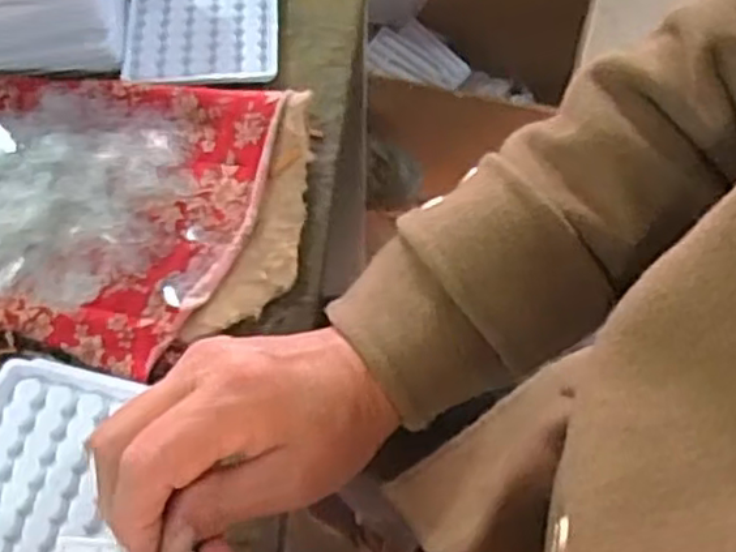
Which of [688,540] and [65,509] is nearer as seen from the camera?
[688,540]

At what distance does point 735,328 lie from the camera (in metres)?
0.252

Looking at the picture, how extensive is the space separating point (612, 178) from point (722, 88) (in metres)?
0.054

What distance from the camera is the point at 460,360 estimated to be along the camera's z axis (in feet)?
1.115

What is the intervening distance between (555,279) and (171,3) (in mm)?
327

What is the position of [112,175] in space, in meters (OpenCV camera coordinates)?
(-0.139, -0.055, 0.449)

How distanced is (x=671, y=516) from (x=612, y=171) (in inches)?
5.74

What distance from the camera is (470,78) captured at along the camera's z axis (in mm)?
1286

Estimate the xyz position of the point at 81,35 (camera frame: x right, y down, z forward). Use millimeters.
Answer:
(-171, -143, 485)

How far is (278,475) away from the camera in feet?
1.017

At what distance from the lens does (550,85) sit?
133.0cm

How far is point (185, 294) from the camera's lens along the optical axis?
42.0 centimetres

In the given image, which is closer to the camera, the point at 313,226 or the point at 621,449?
the point at 621,449

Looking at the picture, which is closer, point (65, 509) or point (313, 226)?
point (65, 509)

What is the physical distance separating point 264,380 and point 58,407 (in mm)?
144

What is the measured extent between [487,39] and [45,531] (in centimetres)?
108.9

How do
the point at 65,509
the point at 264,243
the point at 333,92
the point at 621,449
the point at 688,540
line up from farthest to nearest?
1. the point at 333,92
2. the point at 264,243
3. the point at 65,509
4. the point at 621,449
5. the point at 688,540

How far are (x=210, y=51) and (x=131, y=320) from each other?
0.614ft

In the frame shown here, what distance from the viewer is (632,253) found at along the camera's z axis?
35.2 cm

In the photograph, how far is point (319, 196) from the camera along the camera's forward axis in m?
0.465

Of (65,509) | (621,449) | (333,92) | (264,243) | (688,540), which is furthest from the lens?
(333,92)

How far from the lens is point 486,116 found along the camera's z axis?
102.7 cm

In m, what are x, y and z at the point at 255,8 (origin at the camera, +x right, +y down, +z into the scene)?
(-0.074, -0.172, 0.530)
